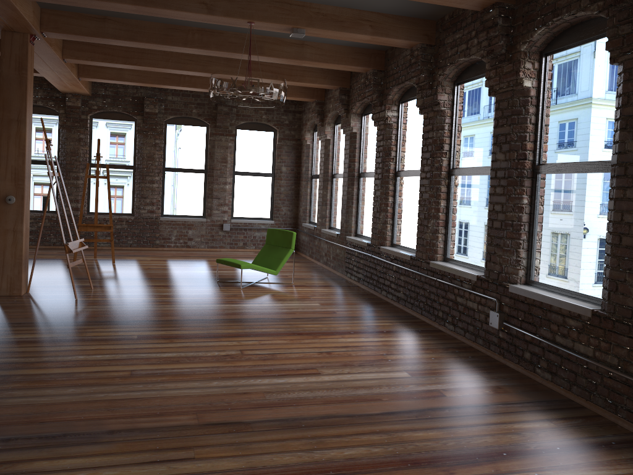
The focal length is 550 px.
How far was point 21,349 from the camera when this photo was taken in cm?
452

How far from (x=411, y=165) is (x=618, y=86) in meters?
3.53

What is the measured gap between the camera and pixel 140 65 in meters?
8.10

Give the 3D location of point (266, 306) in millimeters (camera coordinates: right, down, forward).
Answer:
(-606, 1133, 6583)

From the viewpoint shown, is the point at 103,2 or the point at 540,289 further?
the point at 103,2

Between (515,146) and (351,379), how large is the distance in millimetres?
2448

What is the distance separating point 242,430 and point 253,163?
9.34 metres

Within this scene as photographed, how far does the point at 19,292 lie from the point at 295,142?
6.98 metres

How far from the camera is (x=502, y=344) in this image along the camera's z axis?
4824 millimetres

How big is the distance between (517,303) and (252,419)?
251 cm

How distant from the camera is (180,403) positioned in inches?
140

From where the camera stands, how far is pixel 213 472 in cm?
273

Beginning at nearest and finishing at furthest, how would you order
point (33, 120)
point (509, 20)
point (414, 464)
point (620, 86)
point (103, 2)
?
point (414, 464), point (620, 86), point (509, 20), point (103, 2), point (33, 120)

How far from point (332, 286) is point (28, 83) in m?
4.81

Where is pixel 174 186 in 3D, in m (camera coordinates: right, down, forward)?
(-3.05, -0.55, 11.74)

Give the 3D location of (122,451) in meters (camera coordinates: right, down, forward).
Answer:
(-1.03, 1.26, 2.90)

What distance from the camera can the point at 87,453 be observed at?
286cm

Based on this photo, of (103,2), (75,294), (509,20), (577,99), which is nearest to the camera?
(577,99)

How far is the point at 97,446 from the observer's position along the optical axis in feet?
9.63

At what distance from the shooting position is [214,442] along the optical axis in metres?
3.05

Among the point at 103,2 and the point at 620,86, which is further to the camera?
the point at 103,2

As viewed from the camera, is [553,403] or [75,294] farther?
[75,294]

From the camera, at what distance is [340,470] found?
281cm
